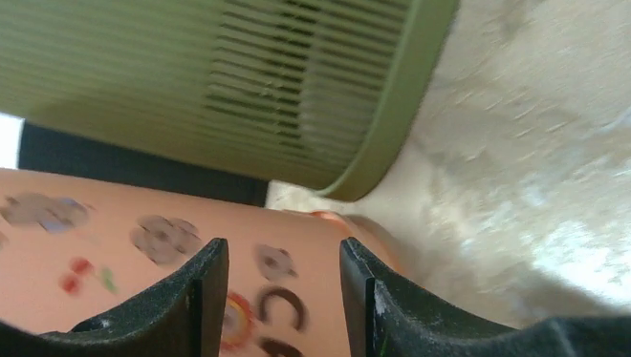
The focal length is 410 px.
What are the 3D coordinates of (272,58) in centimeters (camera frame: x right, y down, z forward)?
(-2.0, -5.6, 19.7)

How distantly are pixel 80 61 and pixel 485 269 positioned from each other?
0.192 m

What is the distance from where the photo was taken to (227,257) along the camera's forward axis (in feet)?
0.452

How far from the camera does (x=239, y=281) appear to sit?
16.1 cm

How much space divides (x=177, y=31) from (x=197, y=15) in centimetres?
1.2

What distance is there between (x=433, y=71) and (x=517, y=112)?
0.065 meters

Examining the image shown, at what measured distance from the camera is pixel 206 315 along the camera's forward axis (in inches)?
4.05

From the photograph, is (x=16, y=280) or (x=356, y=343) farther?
(x=16, y=280)

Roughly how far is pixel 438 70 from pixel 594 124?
0.294 feet

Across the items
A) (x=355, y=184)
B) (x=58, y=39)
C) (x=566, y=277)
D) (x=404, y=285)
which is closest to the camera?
(x=404, y=285)

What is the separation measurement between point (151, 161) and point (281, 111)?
0.300m

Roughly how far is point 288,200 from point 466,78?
0.248m

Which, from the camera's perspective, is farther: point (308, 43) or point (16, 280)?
point (308, 43)

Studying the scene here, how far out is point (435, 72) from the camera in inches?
8.10

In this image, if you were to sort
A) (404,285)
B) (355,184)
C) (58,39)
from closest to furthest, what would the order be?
(404,285)
(58,39)
(355,184)

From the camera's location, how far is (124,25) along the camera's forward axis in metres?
0.178

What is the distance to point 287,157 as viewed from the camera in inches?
8.99

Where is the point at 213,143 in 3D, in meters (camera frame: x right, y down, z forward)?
(-0.055, -0.019, 0.221)

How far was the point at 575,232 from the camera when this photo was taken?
12.3cm

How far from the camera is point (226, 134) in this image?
0.705 ft

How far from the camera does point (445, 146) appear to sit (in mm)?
188

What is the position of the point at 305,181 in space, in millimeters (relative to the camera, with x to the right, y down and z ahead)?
(-7, 2, 253)

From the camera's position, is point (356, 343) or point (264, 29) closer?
point (356, 343)
